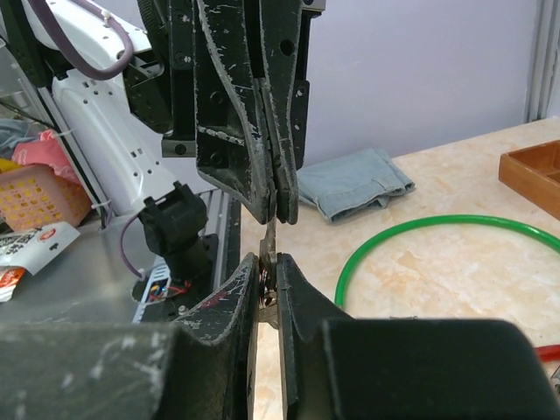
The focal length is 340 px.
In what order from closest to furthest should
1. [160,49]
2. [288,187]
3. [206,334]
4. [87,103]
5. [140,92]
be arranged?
[206,334], [288,187], [160,49], [140,92], [87,103]

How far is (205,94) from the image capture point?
0.164m

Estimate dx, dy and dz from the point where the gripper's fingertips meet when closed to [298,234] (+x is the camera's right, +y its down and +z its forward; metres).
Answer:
(0.036, 0.017, 0.440)

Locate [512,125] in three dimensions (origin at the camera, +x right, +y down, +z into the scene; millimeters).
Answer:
(549, -207, 801)

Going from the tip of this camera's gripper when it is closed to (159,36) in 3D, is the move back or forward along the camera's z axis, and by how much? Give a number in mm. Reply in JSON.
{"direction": "forward", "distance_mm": 101}

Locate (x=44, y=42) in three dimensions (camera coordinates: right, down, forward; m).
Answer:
(-0.271, -0.196, 0.389)

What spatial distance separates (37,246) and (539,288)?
838 millimetres

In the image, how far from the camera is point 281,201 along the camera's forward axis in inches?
4.93

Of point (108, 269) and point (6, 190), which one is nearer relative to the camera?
point (108, 269)

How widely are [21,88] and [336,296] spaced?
2.333ft

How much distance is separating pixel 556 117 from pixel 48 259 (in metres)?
1.097

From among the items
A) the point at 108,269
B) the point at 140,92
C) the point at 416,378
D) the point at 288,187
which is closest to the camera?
the point at 416,378

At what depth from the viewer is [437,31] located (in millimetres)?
689

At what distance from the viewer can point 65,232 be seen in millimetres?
735

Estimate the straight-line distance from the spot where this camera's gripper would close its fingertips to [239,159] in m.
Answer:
0.047

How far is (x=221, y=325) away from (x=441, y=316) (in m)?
0.378

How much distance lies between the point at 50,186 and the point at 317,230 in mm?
594

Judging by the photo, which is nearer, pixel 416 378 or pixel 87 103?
pixel 416 378

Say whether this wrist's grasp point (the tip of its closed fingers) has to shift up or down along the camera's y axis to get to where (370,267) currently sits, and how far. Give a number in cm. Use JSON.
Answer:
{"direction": "down", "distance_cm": 5.6}

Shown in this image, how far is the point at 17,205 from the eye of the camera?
2.443 feet

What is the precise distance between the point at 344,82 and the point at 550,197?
432 mm

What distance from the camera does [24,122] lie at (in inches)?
29.96

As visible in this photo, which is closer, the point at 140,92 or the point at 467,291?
the point at 140,92

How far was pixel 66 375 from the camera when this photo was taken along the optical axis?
0.101 ft

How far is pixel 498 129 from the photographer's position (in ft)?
2.634

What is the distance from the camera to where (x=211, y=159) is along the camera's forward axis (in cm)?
17.1

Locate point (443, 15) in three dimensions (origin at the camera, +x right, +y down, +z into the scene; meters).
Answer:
(0.325, -0.393, 0.674)
